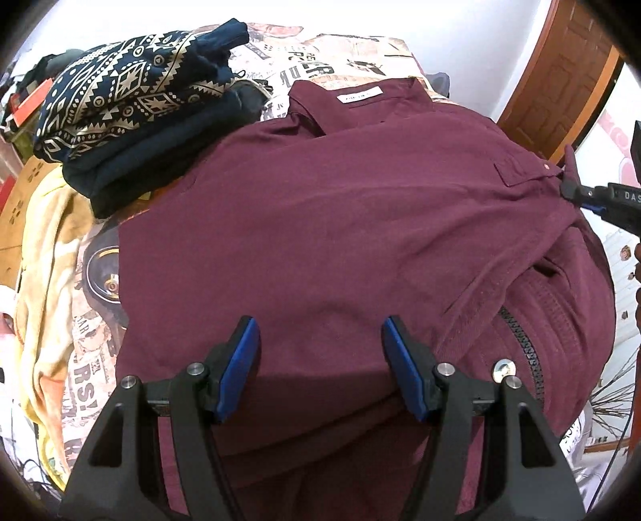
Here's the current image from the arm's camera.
| maroon jacket position in the image | (321, 225) |
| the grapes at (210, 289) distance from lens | Not in the image. |
| the spot at pixel (172, 116) distance from lens | 7.1 inches. |
